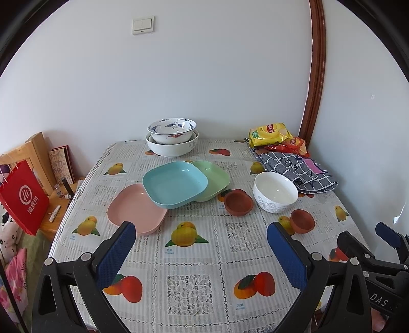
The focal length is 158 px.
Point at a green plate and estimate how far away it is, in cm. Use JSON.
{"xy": [214, 179], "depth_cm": 46.2}
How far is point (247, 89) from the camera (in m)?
0.59
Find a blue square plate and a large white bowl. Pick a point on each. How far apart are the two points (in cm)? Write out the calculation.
Blue square plate: at (174, 183), depth ≈ 39.7 cm
Large white bowl: at (172, 148), depth ≈ 49.7 cm
Gap across the image ≈ 11.1 cm
Depth gap = 49.7 - 39.7 = 10.0 cm
Distance = √(gap across the image² + depth gap²) = √(11.1² + 10.0²) = 14.9 cm
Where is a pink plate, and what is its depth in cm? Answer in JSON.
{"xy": [136, 208], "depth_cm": 35.7}
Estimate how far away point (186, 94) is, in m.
0.58
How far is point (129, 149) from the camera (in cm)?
59.6
